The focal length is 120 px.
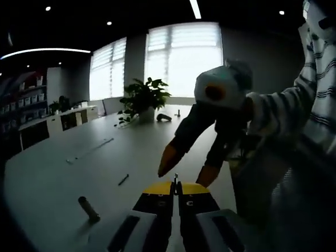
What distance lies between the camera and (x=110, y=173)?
33.9cm

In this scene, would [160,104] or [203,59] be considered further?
[203,59]

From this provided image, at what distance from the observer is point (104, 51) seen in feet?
10.02

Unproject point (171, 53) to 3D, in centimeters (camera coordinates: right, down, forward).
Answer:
(7.2, -166.6, 242.1)

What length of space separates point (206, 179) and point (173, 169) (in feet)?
0.76

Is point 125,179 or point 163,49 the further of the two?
point 163,49

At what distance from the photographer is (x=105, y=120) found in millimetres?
1036

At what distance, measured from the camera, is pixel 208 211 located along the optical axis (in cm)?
5.7

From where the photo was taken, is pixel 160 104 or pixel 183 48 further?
pixel 183 48

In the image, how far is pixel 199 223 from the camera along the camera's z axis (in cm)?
4.6

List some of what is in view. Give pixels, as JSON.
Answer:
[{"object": "white table", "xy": [51, 172]}]

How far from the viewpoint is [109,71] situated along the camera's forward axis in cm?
313.4

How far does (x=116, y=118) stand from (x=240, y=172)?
115.0cm

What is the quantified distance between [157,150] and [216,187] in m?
0.29

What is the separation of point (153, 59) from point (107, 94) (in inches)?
69.61

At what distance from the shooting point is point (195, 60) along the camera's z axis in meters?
2.30

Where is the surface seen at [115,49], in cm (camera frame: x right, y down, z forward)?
(-159.7, -231.9, 289.2)

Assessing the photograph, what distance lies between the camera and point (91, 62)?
10.887 feet
